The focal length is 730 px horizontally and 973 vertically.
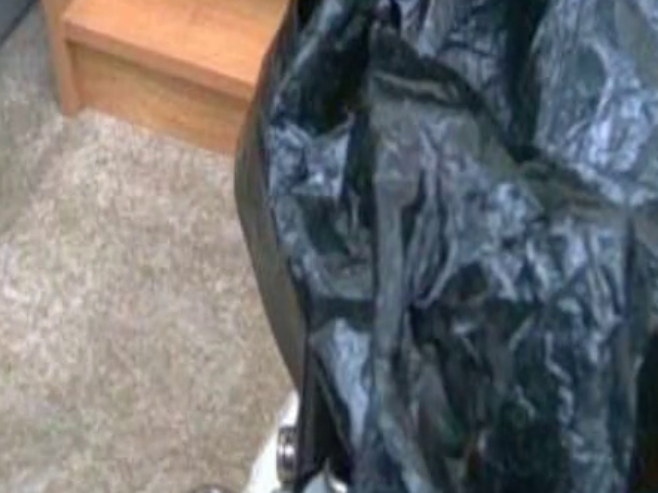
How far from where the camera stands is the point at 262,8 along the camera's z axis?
1.931ft

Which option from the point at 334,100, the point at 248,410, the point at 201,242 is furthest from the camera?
the point at 201,242

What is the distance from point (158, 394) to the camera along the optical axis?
0.465 meters

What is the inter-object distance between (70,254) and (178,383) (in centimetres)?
11.7

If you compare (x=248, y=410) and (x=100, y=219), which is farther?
(x=100, y=219)

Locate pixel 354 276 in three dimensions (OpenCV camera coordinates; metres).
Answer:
(0.004, 0.003, 0.099)

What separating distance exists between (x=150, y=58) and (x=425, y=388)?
497 mm

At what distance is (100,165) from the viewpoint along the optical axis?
0.571m

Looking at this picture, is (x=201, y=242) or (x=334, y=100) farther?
(x=201, y=242)

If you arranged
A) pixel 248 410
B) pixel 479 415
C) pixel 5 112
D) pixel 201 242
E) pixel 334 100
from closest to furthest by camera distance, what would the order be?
pixel 479 415 < pixel 334 100 < pixel 248 410 < pixel 201 242 < pixel 5 112

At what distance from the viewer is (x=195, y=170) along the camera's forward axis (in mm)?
579

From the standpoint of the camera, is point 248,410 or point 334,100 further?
point 248,410

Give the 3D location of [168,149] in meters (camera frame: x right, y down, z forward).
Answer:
(-0.128, -0.058, 0.588)

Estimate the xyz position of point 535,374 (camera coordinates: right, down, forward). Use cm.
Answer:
(2.5, 1.2, 8.8)

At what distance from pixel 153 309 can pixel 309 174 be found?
0.412 metres

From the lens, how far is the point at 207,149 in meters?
0.591

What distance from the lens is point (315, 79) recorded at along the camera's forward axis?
4.34 inches

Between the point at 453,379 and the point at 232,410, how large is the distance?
38.8 centimetres

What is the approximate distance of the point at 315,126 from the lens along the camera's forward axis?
11.1cm

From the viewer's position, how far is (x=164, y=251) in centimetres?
53.1

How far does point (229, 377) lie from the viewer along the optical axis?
477 millimetres

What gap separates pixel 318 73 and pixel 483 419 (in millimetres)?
46
